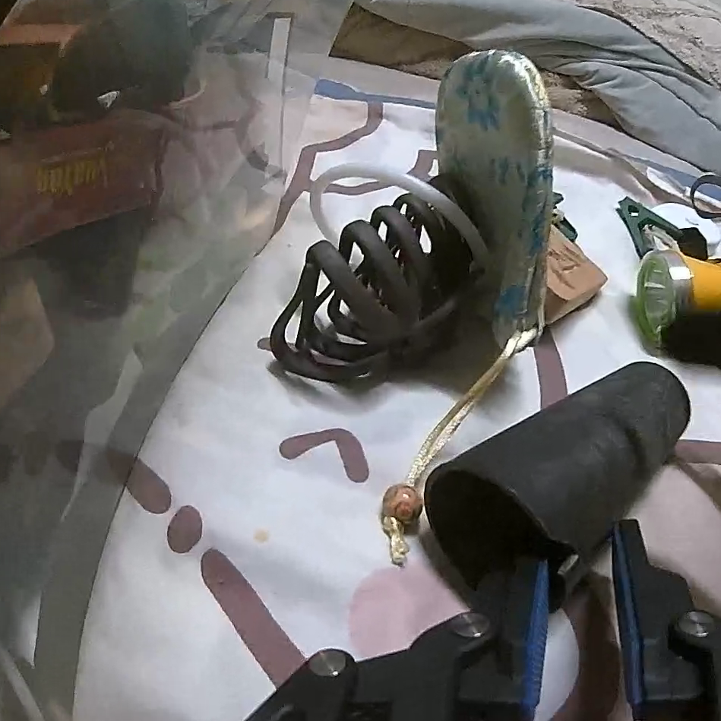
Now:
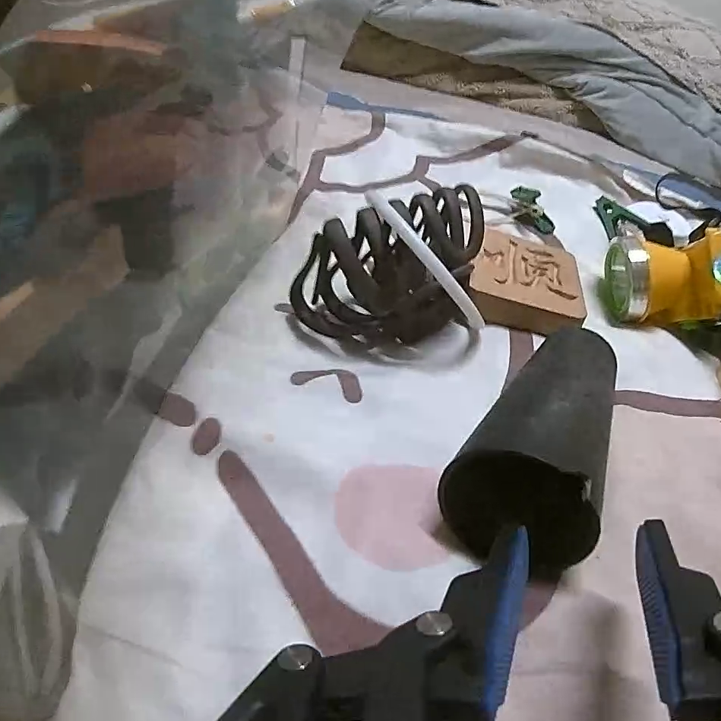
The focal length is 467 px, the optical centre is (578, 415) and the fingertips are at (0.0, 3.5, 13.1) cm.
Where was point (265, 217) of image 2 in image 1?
[245, 229]
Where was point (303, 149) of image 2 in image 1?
[290, 145]
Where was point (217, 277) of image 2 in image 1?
[189, 305]
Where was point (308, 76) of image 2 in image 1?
[293, 62]
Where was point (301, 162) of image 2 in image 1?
[287, 161]
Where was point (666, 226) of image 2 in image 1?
[698, 232]
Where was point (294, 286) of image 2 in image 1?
[276, 328]
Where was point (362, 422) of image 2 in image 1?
[372, 510]
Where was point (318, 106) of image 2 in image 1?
[306, 96]
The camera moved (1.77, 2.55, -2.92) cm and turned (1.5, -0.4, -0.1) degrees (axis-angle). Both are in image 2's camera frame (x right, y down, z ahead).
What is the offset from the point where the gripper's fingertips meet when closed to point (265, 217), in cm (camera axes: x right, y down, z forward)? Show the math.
Match in image 1: (245, 229)
Lens distortion: too large to triangulate
Depth by eye ≈ 18.8 cm
Right of the camera ≈ -16.4 cm
Down from the camera ≈ -10.4 cm
From the fingertips = (right, down, depth) − fingertips = (-16.4, -10.4, 18.8) − (0.0, 3.5, 13.1) = (-16.4, -13.9, 5.7) cm
Between the fingers? no
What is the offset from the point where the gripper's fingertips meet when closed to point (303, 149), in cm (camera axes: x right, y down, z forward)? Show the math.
Match in image 1: (290, 145)
Lens distortion: too large to triangulate
Depth by eye ≈ 20.5 cm
Right of the camera ≈ -16.1 cm
Down from the camera ≈ -15.6 cm
From the fingertips = (right, down, depth) − fingertips = (-16.1, -15.6, 20.5) − (0.0, 3.5, 13.1) = (-16.1, -19.1, 7.4) cm
Between the fingers? no
